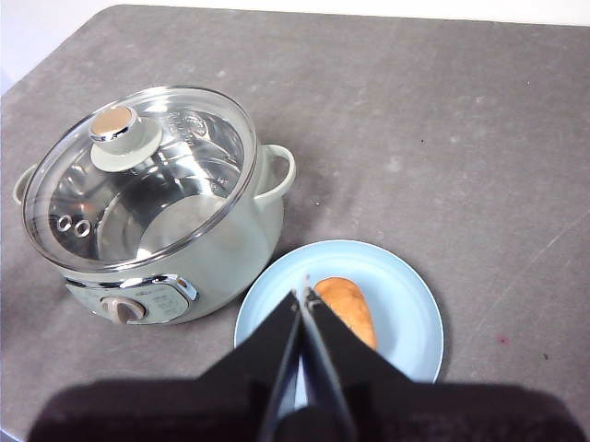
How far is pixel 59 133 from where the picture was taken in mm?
711

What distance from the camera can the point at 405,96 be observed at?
2.020 feet

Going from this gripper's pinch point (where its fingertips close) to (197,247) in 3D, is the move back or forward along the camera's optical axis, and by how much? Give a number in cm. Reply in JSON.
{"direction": "forward", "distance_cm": 22.9}

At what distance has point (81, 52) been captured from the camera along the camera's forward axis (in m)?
0.87

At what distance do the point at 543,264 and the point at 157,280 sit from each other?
1.250 ft

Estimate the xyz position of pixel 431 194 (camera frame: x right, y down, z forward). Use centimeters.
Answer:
(15.8, -3.0, 50.8)

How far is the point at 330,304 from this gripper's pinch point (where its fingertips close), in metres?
0.26

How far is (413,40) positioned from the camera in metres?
0.69

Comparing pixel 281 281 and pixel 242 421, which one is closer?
pixel 242 421

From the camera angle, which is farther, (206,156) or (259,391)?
(206,156)

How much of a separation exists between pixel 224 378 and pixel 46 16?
4.383 ft

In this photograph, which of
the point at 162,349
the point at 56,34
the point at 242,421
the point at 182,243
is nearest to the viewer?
the point at 242,421

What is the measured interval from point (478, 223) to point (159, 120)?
1.266ft

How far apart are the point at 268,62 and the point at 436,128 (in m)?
0.33

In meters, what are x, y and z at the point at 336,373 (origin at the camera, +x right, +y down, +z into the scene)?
(0.007, 0.030, 0.082)

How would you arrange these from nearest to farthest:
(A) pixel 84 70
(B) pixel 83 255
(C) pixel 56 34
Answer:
(B) pixel 83 255, (A) pixel 84 70, (C) pixel 56 34

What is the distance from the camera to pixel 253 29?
80.3 centimetres

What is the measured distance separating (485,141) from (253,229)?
331 millimetres

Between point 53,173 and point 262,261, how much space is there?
23.6 centimetres

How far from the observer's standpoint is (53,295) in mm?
517

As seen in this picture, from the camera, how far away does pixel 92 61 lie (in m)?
0.83

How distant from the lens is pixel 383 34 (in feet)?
2.35

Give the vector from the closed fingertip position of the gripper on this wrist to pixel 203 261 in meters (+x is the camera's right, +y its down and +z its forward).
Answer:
(-0.089, 0.012, 0.242)

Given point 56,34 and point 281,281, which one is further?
point 56,34

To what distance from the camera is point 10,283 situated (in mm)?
537

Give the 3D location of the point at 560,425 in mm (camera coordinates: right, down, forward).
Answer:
(34, 27, 54)

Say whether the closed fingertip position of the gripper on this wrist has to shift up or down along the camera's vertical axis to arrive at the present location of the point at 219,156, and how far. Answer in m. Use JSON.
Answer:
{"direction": "up", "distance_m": 0.102}
